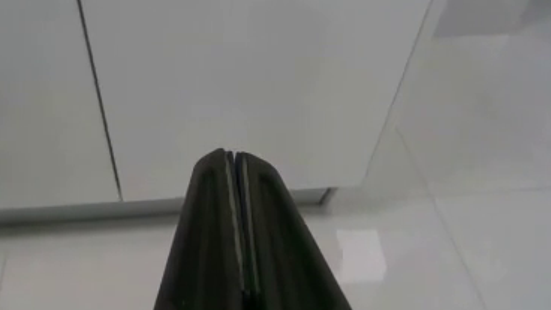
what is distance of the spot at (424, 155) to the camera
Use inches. about 40.9in
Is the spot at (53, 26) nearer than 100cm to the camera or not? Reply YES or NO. YES
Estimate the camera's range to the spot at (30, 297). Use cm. about 70.0cm
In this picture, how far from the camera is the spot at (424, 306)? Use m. about 0.802m
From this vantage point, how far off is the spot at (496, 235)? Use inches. about 36.3in
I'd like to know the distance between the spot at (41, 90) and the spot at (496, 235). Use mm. about 788mm
